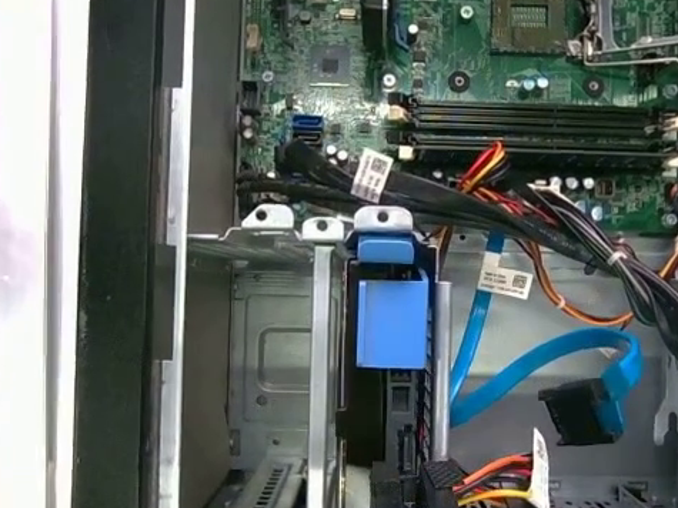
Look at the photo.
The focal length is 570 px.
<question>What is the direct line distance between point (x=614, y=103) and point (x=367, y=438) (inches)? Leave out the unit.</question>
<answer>9.6</answer>
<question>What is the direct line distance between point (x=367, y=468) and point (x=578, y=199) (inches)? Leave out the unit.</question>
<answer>8.0</answer>
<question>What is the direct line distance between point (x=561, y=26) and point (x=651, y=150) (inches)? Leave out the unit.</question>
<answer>3.4</answer>
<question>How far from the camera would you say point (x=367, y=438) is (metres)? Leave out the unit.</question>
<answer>0.171</answer>
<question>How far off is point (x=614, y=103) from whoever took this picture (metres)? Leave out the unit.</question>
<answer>0.308</answer>
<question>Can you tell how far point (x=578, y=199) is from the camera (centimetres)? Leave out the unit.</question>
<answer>30.2</answer>
